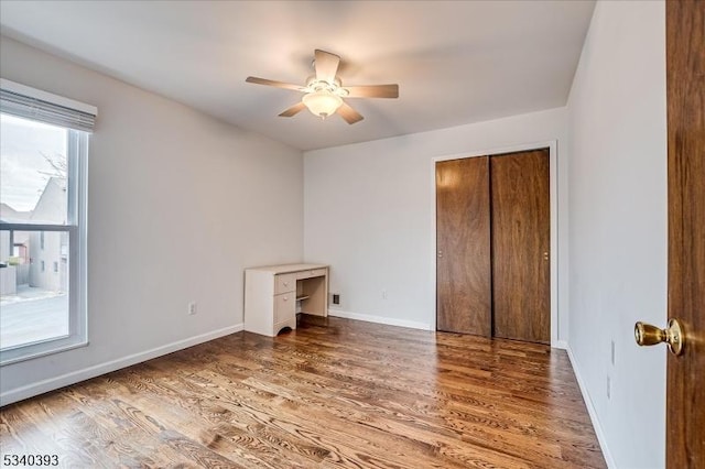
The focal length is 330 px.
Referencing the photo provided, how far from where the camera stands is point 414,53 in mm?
2297

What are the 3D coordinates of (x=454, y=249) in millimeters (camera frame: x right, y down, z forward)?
(1167, 170, 3783)

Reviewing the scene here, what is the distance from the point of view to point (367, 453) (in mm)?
1681

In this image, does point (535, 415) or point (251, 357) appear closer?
point (535, 415)

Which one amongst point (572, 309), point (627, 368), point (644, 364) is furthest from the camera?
point (572, 309)

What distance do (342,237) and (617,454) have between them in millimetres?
3524

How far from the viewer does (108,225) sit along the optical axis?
2.65 m

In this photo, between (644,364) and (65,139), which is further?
(65,139)

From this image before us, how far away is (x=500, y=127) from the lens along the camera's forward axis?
11.6 ft

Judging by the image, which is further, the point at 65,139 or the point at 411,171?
the point at 411,171

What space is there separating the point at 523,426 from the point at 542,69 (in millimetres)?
2484

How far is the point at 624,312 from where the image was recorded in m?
1.35

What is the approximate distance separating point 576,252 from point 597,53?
4.96 ft

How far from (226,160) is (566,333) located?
3940 millimetres

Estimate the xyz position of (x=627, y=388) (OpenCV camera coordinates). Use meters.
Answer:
(1.08, 0.61, 1.30)

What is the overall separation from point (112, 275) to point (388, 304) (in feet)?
9.52

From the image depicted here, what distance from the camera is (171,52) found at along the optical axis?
230 centimetres

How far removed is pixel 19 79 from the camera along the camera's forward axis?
7.18ft

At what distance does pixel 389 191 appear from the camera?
4211 mm

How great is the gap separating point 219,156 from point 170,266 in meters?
1.28

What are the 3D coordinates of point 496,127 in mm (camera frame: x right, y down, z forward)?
(1551, -1159, 3564)

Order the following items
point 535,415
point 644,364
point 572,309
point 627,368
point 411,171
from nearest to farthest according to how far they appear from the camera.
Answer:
1. point 644,364
2. point 627,368
3. point 535,415
4. point 572,309
5. point 411,171

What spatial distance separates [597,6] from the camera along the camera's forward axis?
1.78m
